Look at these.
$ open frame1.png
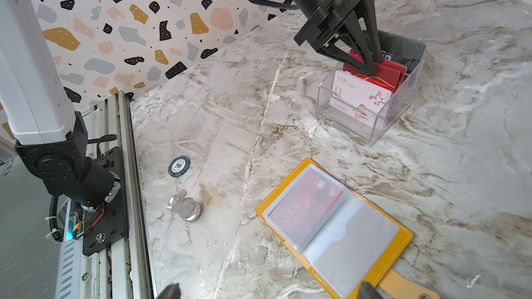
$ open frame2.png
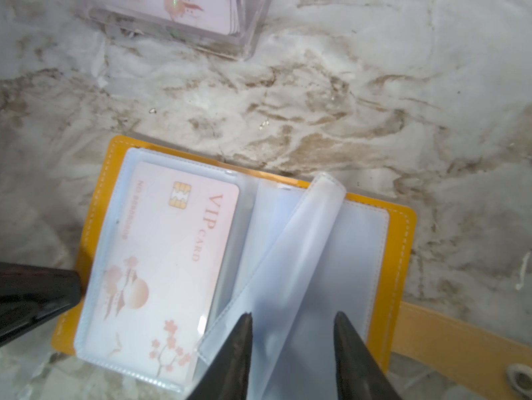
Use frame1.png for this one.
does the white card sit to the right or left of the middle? Right.
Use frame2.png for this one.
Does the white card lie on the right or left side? Left.
